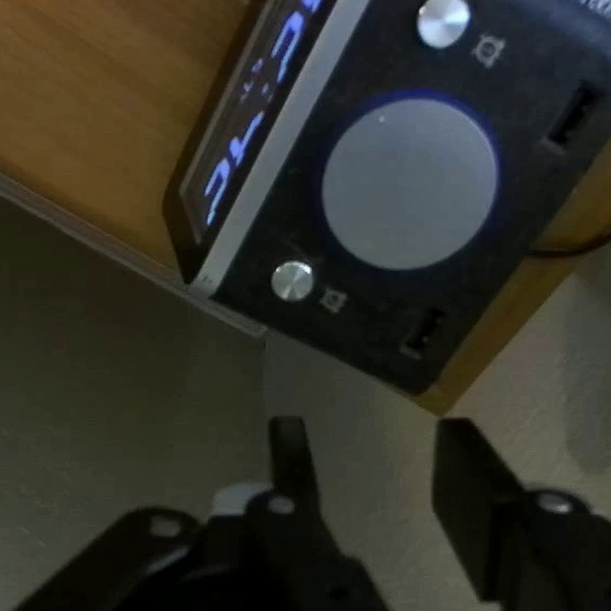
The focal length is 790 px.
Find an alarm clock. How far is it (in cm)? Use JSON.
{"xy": [512, 90], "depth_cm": 17.1}
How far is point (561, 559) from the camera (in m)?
0.10
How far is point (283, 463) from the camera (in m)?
0.14
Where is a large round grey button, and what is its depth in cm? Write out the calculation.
Position in the image: (409, 181)
Opposite edges: (345, 248), (473, 120)
Size in the image = sqrt((473 - 345)^2 + (248 - 120)^2) = 181 px
True size: about 3.9 cm
Distance = focal length * true size / size in the image = 790 * 3.9 / 181 = 17.0 cm
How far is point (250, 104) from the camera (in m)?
0.21
